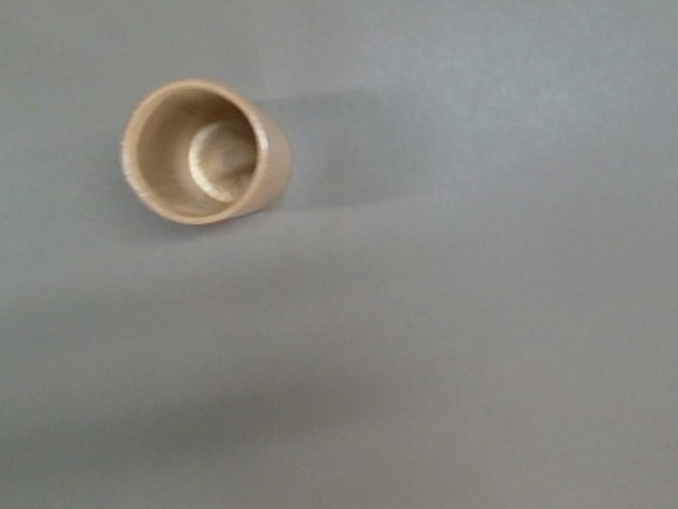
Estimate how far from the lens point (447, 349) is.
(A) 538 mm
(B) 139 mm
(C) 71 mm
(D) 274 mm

A

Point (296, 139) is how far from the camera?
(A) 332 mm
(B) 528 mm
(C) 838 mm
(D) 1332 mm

B

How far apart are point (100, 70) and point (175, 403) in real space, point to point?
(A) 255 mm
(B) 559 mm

A

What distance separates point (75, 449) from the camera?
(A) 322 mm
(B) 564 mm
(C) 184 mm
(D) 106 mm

B

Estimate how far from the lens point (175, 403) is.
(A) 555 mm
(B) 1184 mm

A

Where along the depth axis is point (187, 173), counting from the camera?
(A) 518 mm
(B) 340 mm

A

